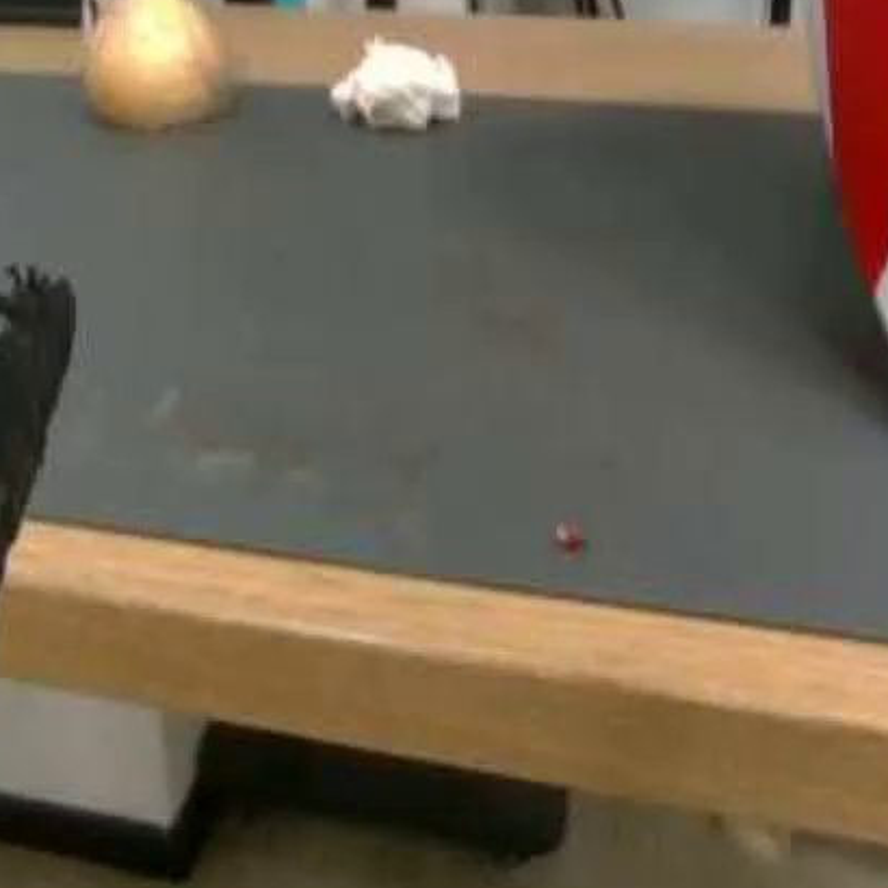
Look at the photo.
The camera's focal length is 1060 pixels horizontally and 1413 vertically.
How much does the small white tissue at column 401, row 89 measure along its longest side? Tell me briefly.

My estimate is 2.7 inches.

